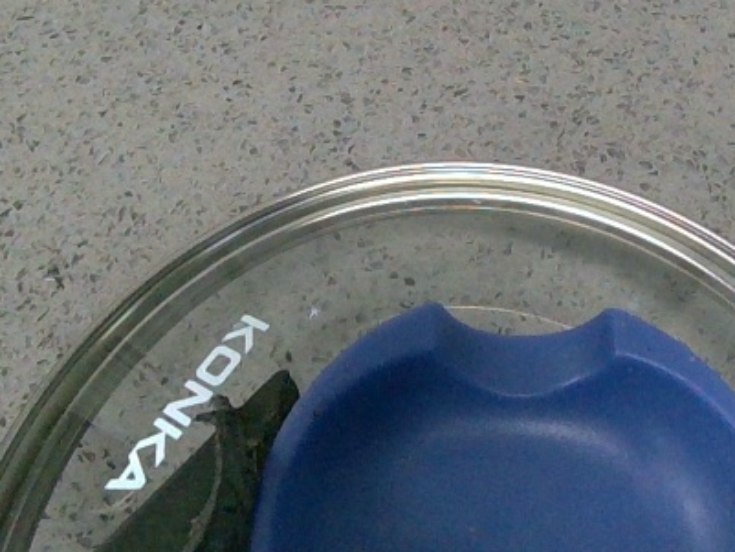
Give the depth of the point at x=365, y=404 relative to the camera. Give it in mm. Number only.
87
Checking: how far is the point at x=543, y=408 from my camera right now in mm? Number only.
89
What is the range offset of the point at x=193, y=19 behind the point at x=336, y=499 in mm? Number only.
138
